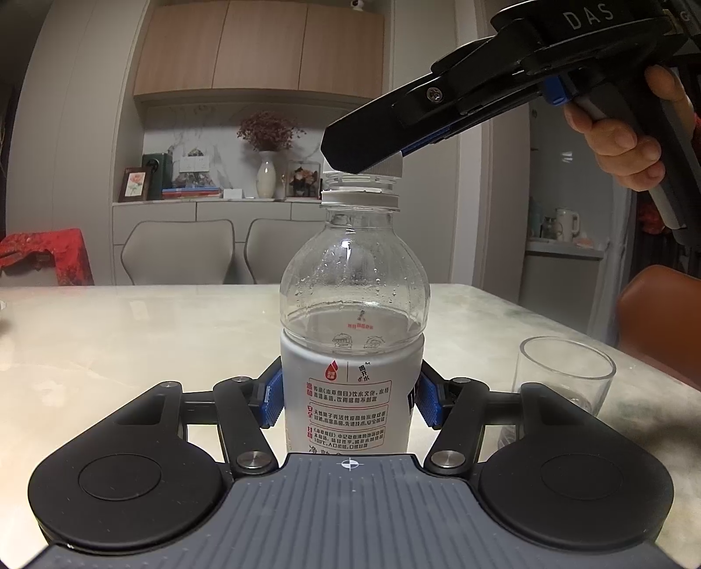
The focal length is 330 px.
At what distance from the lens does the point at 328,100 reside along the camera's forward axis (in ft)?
4.813

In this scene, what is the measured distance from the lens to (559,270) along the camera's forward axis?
166.1cm

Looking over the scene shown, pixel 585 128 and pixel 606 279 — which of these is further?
pixel 606 279

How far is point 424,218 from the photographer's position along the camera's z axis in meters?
1.519

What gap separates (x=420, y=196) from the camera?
58.70 inches

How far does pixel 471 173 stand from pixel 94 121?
1.788 m

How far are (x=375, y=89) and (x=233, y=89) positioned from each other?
68.7 centimetres

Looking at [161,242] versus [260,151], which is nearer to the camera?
[161,242]

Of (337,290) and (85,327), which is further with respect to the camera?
(85,327)

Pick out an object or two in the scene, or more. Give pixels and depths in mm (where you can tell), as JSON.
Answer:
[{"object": "marble table", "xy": [132, 333], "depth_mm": 374}, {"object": "water bottle", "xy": [353, 337]}, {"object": "empty drinking glass", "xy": [565, 372]}]

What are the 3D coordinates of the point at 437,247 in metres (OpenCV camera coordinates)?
(0.420, -0.199, 1.569)

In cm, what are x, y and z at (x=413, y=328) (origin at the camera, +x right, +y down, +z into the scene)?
(2.0, 1.3, 10.7)

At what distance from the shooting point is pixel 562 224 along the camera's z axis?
1.985 m

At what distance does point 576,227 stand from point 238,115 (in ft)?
7.627

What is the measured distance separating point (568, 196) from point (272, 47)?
2.174 metres

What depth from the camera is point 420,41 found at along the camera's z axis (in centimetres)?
130.2

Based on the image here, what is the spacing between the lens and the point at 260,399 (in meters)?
0.102

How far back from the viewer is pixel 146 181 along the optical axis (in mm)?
1244
